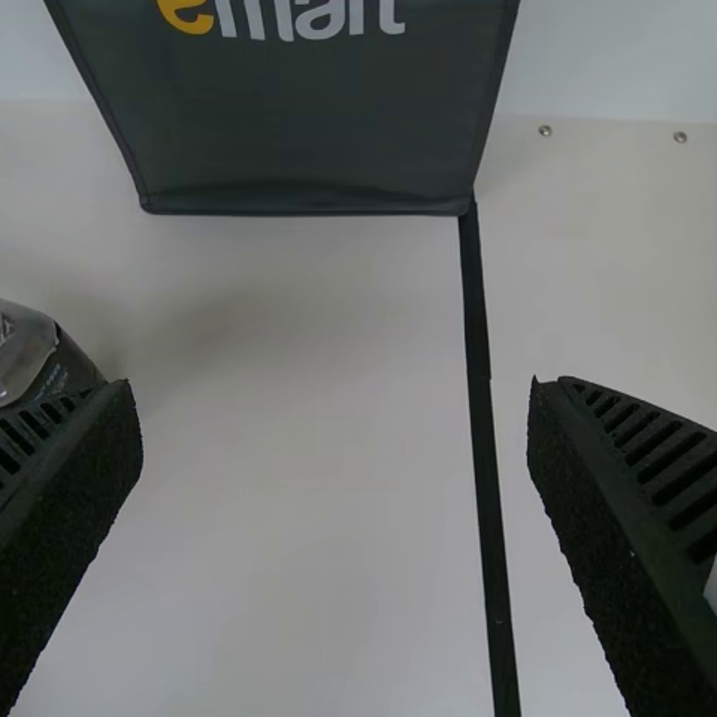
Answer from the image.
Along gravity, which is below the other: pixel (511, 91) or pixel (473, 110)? pixel (511, 91)
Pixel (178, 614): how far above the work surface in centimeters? 0.0 centimeters
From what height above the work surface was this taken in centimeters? 43.0 centimeters
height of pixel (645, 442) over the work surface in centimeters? 34.5 centimeters
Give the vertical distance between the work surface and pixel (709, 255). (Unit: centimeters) 0.0 centimeters
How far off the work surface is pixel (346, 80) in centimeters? 15.1 centimeters
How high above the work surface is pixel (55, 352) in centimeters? 11.0 centimeters
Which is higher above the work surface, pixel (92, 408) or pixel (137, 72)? pixel (92, 408)
